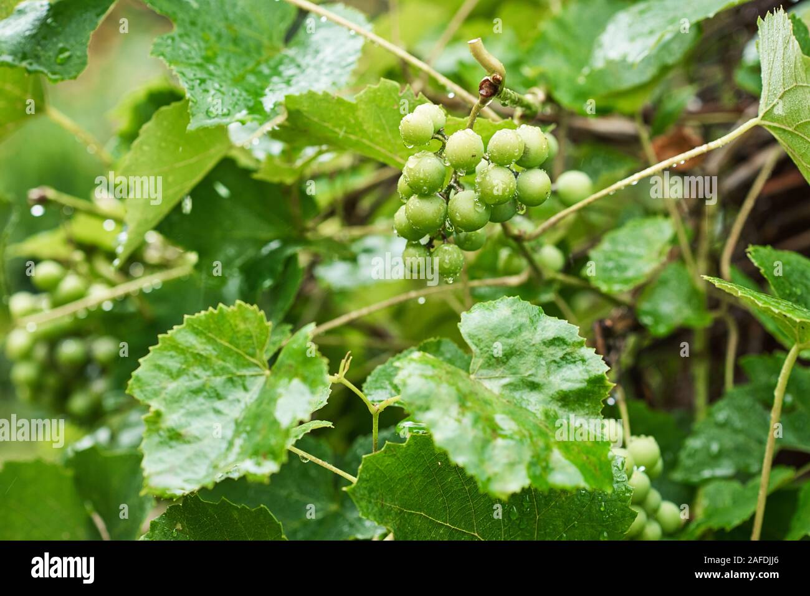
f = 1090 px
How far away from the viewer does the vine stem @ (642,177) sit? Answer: It's about 0.422 m away.
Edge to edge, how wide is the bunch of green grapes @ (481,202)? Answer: roughly 0.071 m
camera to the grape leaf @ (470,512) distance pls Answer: Estimated at 0.420 m.
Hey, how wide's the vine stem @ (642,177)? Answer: Approximately 0.003 m.
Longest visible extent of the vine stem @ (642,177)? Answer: 0.103 m or so.
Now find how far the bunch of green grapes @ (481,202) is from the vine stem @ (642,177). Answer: The distance is about 0.065 m.
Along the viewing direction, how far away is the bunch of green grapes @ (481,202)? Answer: Roughly 0.412 m from the viewpoint.
